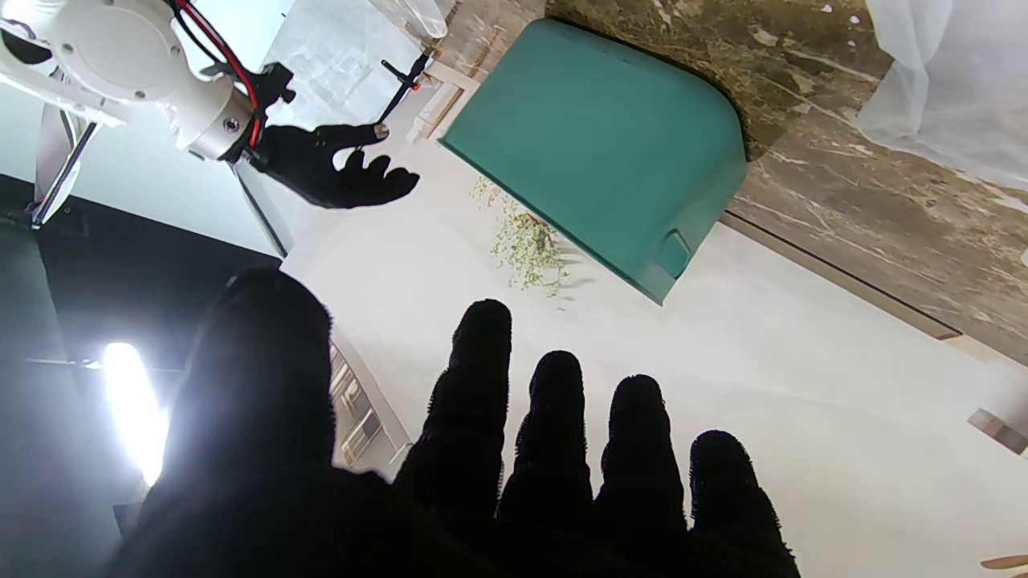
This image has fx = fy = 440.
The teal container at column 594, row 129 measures 138 mm across.
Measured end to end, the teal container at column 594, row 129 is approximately 233 mm.
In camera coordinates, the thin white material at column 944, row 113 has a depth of 188 mm.
